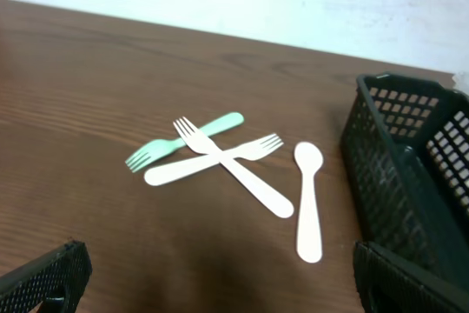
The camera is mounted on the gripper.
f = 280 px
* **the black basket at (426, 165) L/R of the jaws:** Right
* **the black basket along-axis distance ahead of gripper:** 23.3 cm
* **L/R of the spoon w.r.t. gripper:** Right
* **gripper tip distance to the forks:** 21.5 cm
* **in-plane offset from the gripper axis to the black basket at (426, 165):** 25.5 cm to the right, 8.8 cm down
